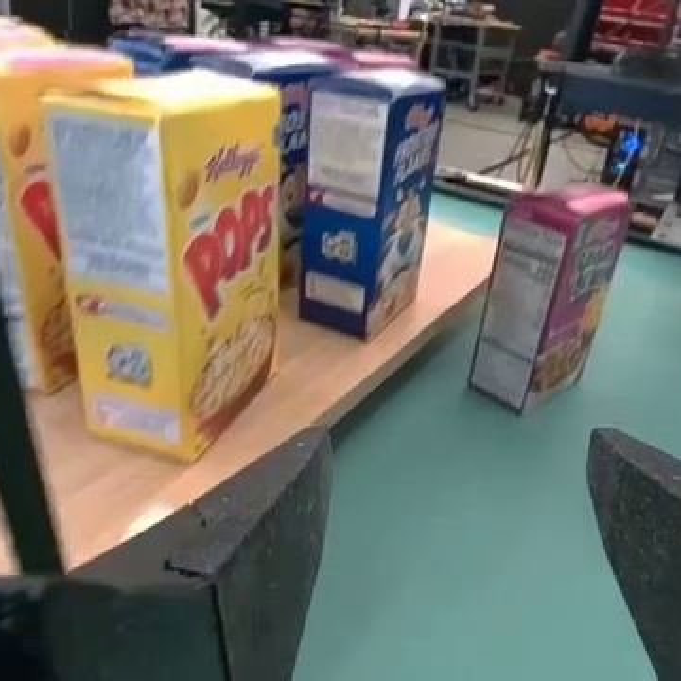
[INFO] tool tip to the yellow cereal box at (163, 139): 123 mm
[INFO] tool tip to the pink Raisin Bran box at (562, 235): 219 mm
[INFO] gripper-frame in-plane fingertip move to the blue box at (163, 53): 134 mm to the left; 90 mm up
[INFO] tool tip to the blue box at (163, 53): 290 mm
